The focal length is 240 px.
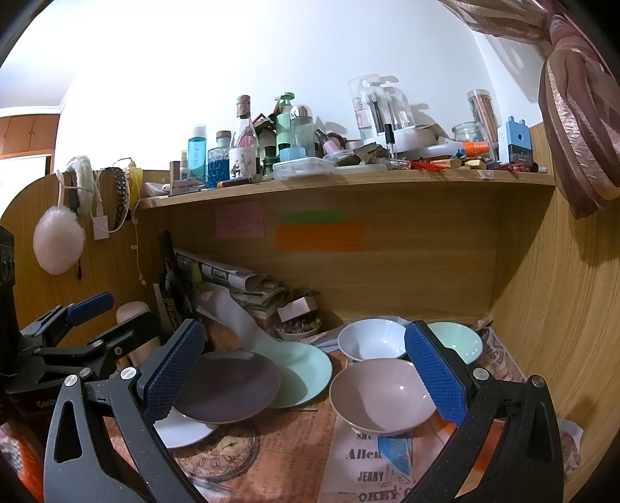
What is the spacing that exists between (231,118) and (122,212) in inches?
14.38

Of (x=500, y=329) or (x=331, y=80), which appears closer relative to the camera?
(x=500, y=329)

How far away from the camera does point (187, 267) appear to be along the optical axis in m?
0.486

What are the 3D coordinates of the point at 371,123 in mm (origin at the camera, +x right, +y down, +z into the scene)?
(129, -254, 397)

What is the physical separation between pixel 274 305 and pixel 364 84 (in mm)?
507

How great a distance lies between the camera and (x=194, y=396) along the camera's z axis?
1.024ft

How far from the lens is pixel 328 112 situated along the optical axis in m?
0.466

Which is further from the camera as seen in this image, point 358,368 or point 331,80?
point 331,80

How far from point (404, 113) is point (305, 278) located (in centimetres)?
42.3

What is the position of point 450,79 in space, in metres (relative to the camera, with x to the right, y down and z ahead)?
(0.332, -0.401, 0.352)

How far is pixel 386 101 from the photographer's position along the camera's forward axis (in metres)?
0.373

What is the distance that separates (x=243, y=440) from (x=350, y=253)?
1.361 ft

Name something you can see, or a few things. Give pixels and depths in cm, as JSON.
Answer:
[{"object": "brown plate", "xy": [227, 389], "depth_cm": 33.9}, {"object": "pink bowl", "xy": [382, 394], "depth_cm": 31.5}]

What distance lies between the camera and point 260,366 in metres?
0.388

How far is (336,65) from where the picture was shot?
0.429 m

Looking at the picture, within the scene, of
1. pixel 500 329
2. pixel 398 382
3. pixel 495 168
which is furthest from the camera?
pixel 500 329

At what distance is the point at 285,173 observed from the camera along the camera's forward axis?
0.938 feet

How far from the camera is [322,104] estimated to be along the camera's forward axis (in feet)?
1.525
